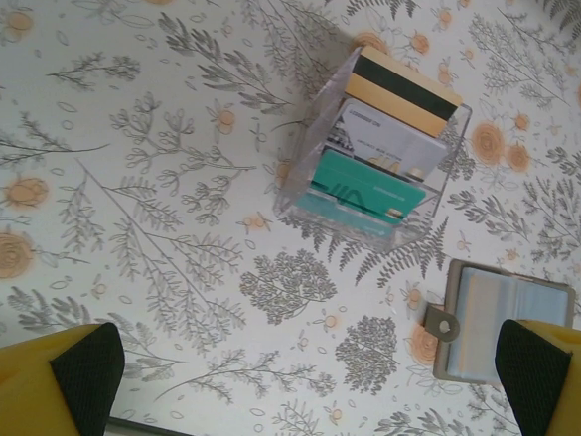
Calculate the tool-frame translation, excluding approach, that aligns the gripper with the tan-orange credit card seen at (402, 89). [inches] Leave out the unit. Count right and down as positive. -> 3, -1
What's the along-axis gap between the gripper tips and the tan-orange credit card seen at (402, 89), in inches? Leave out the unit. -> 8
Operator question: is the white card seen at (392, 142) on the right of the gripper? Return a boolean. -> true
